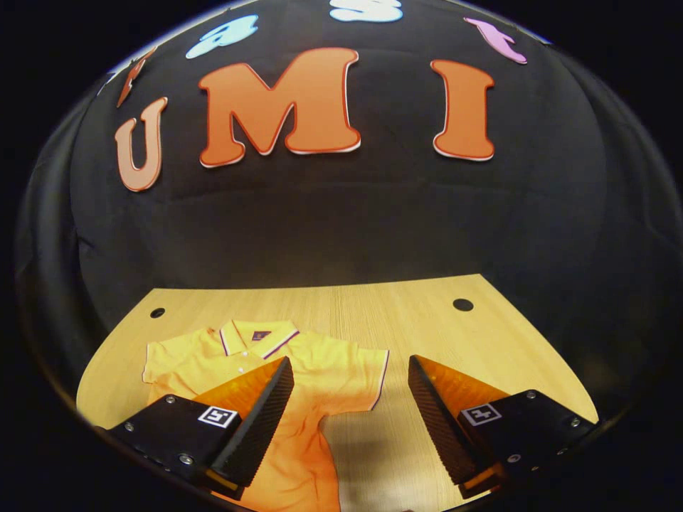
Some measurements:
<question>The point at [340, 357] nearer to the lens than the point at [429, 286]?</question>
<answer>yes</answer>
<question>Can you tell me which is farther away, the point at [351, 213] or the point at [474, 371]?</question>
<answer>the point at [351, 213]</answer>
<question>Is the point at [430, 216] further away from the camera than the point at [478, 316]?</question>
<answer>yes</answer>
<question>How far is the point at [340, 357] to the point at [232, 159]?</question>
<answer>50.3 cm</answer>
